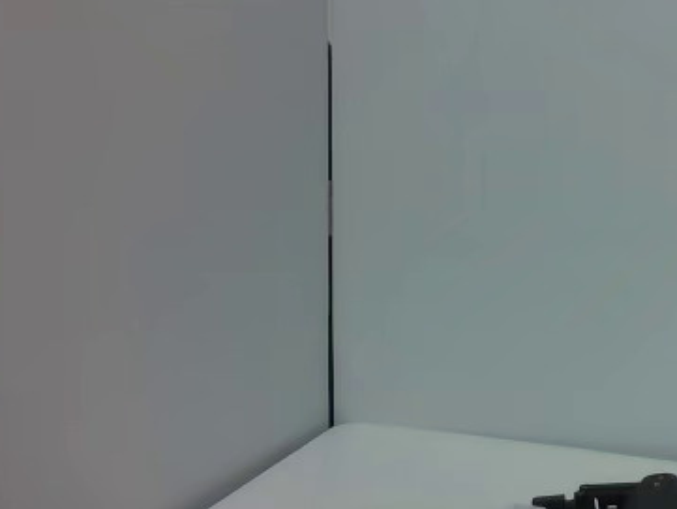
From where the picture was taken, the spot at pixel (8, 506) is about 60 centimetres away.
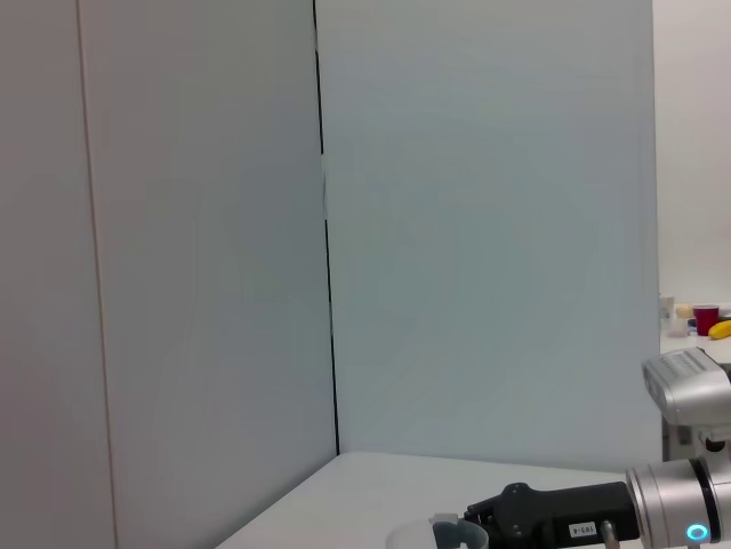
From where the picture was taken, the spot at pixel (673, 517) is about 45 centimetres away.
